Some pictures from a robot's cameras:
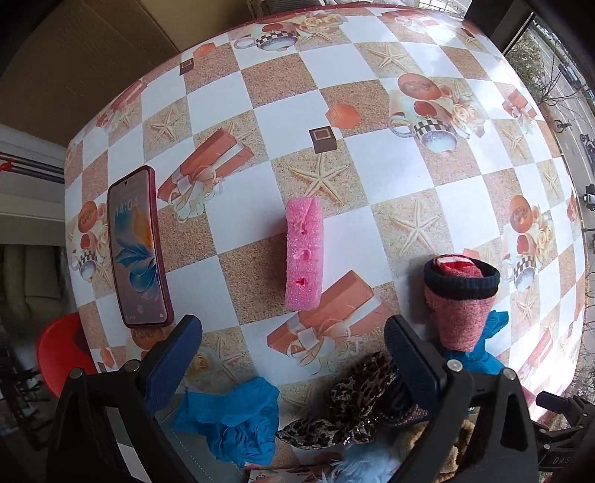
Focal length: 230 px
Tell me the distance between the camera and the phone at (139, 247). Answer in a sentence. The phone at (139, 247) has a depth from the camera of 18.7 centimetres.
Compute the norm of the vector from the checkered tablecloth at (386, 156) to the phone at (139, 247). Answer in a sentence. The 3D distance between the checkered tablecloth at (386, 156) and the phone at (139, 247) comes to 24.1 centimetres.
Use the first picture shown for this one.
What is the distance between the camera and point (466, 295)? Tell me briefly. Looking through the camera, point (466, 295) is about 11.7 centimetres away.
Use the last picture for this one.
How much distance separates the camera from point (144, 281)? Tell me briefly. The depth of point (144, 281) is 18.6 centimetres.
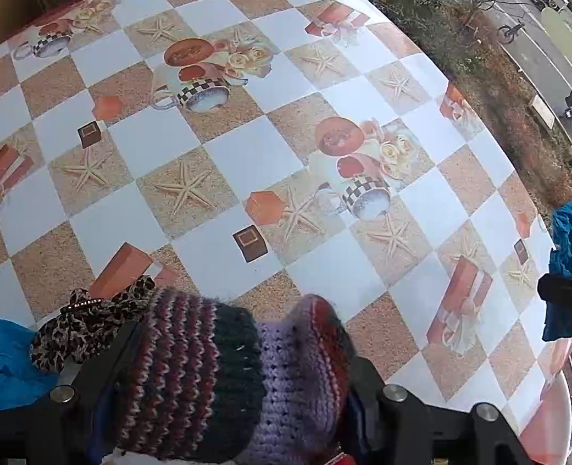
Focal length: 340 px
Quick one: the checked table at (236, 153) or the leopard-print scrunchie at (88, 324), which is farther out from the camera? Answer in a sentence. In terms of distance to the camera, between the leopard-print scrunchie at (88, 324) and the checked table at (236, 153) the larger belongs to the checked table.
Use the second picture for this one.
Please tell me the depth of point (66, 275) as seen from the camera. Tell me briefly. The distance between the lens and point (66, 275) is 22.5 centimetres.
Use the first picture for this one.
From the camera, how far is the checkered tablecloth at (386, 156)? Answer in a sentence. The image puts the checkered tablecloth at (386, 156) at a depth of 16.9 centimetres.
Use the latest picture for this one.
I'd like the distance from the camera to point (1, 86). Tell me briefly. Point (1, 86) is at a depth of 24.7 centimetres.
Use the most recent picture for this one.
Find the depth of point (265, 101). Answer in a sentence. Seen from the camera, point (265, 101) lies at a depth of 30.3 centimetres.
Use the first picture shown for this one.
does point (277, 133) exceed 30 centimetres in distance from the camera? no
